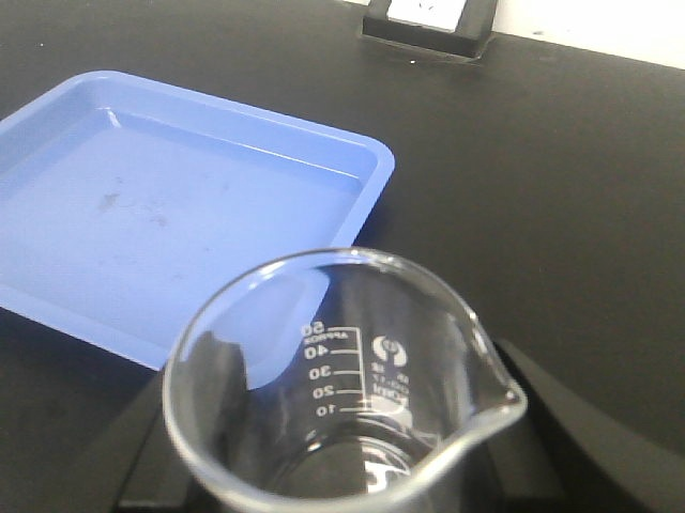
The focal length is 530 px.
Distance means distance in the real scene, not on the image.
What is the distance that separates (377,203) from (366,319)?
0.326 metres

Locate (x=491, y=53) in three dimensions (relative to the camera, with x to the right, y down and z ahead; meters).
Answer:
(0.183, -0.228, 0.652)

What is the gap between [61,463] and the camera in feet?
0.924

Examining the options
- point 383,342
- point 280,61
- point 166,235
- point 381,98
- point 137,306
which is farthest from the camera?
point 280,61

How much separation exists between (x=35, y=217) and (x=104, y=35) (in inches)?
13.21

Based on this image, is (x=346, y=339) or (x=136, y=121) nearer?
(x=346, y=339)

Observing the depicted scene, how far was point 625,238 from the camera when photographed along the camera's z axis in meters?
0.423

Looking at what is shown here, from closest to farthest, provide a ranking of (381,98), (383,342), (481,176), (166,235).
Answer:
(383,342)
(166,235)
(481,176)
(381,98)

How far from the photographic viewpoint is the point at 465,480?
0.087 meters

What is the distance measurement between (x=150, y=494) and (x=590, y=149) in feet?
1.735

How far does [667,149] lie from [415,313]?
0.511 m

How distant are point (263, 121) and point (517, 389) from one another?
0.414 m

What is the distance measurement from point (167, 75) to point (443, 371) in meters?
0.562

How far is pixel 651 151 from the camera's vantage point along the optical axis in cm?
51.3

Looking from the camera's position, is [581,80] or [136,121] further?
[581,80]

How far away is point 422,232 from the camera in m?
0.420

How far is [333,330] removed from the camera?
122 millimetres

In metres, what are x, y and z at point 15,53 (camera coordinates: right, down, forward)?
(-0.374, -0.214, 0.612)

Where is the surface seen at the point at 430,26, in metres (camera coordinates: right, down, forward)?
(0.107, -0.258, 0.642)

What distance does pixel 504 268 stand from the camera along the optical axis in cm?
39.6

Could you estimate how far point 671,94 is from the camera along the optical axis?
1.951ft

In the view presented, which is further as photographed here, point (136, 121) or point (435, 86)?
point (435, 86)

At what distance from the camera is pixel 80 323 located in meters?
0.311
